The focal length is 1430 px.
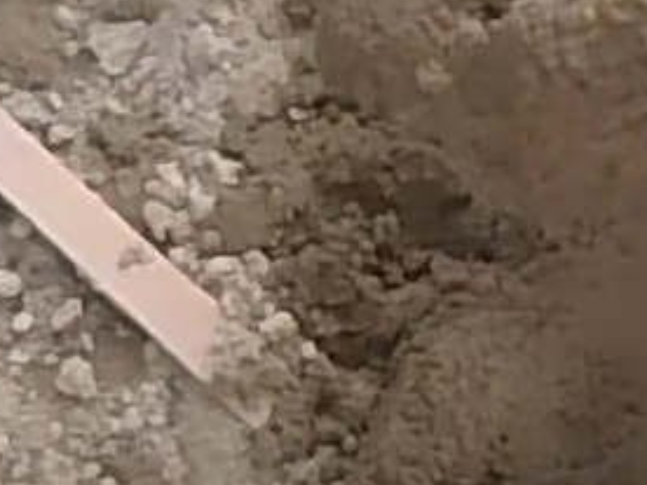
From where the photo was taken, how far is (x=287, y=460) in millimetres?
412

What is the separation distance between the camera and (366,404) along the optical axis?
0.42 m

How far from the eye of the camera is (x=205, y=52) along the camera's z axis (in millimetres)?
449

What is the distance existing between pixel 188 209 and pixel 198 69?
4.7 centimetres

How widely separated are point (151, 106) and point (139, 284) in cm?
6.0

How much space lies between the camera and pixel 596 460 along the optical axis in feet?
1.32

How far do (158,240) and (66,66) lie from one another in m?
0.07

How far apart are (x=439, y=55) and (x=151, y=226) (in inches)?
9.17

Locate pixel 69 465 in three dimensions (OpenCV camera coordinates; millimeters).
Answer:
(-75, 66, 429)

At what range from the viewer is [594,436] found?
40.4cm

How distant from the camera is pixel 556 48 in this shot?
190 millimetres

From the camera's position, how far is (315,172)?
16.69 inches

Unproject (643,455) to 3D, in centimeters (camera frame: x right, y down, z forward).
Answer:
(9.0, 6.0, 40.3)

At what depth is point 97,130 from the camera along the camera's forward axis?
1.487 ft

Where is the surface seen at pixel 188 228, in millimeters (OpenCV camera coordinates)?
(-41, -4, 433)

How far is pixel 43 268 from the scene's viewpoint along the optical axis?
0.44 meters
